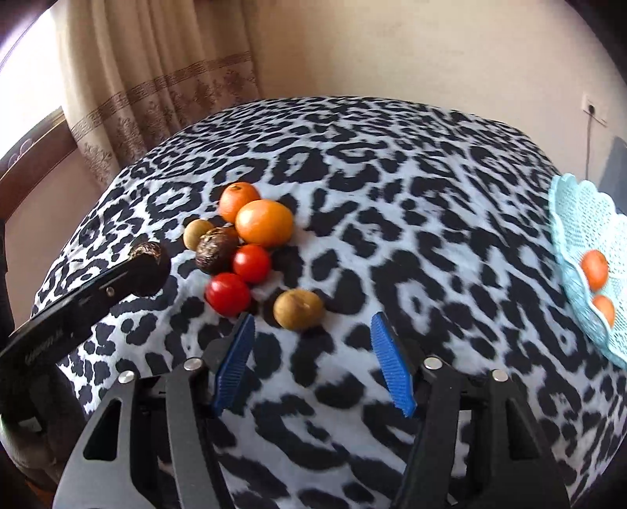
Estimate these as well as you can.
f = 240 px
depth check: point x=247, y=456 beyond point x=320, y=76?
[1] Yes
[2] No
=> 2
Depth check: is point x=295, y=65 in front of point x=425, y=161 from the camera's point of view?
[1] Yes
[2] No
=> 2
Is point x=196, y=125 nearer the camera than point x=442, y=291 is?
[1] No
[2] Yes
=> 1
How far is point x=502, y=160 from where the picture was taken?
[1] 3.4 inches
[2] 9.3 inches
[3] 2.0 inches
[4] 5.6 inches
=> 2
how far apart point x=196, y=125 and point x=442, y=291
[1] 20.9 inches
[2] 8.2 inches
[3] 13.1 inches
=> 1
